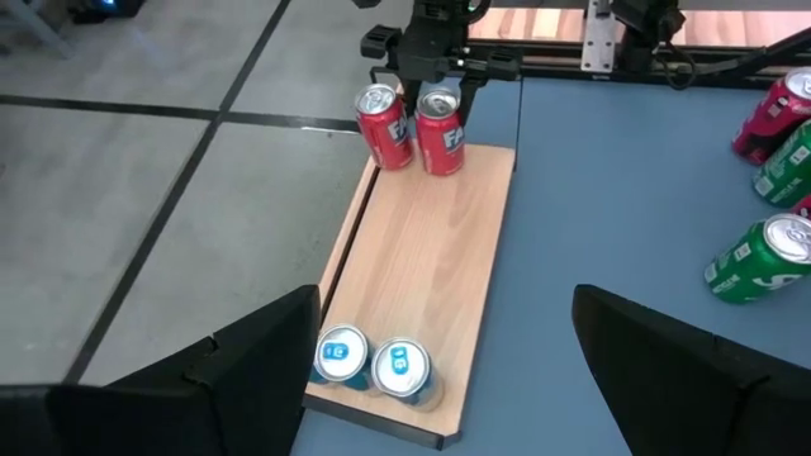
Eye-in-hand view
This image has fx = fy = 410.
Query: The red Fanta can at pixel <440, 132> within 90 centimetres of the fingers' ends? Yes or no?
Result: Yes
